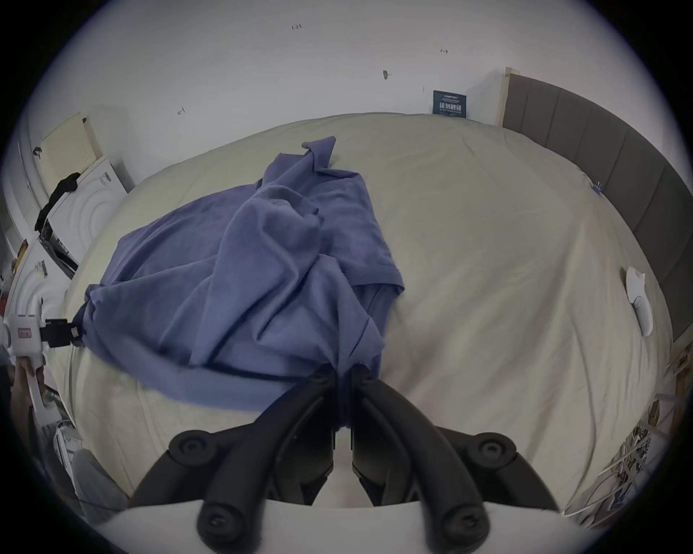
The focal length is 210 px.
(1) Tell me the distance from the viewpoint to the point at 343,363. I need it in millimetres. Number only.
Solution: 114
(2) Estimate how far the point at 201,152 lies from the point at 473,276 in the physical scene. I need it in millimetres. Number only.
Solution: 1231
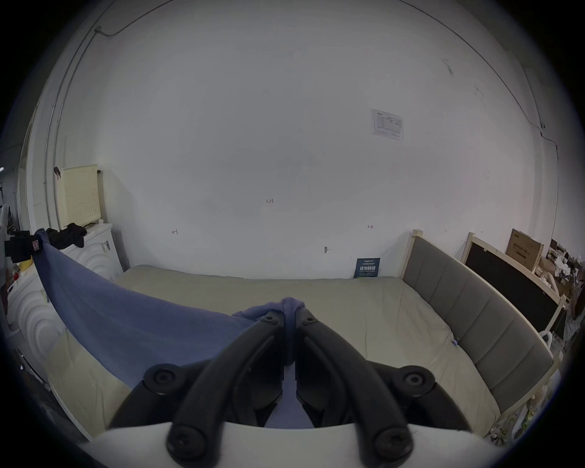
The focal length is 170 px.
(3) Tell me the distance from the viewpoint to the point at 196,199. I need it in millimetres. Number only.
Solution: 905
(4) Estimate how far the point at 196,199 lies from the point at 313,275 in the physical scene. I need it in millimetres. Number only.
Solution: 863
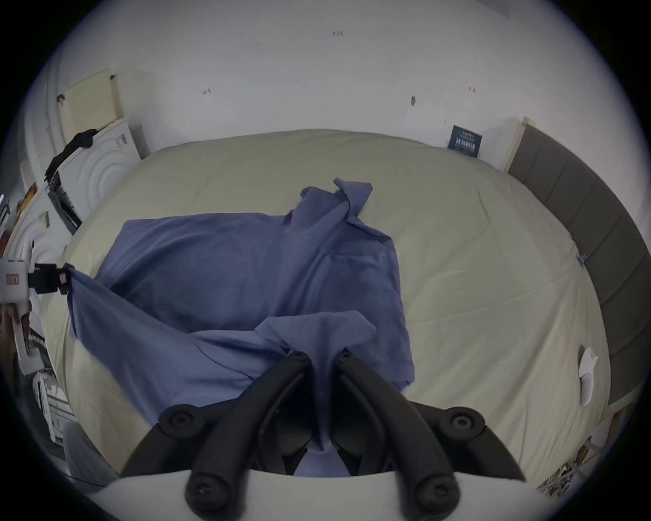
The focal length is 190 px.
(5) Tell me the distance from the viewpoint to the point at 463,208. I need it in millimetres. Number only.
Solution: 341
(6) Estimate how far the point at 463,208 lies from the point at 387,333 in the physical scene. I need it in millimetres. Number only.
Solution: 339
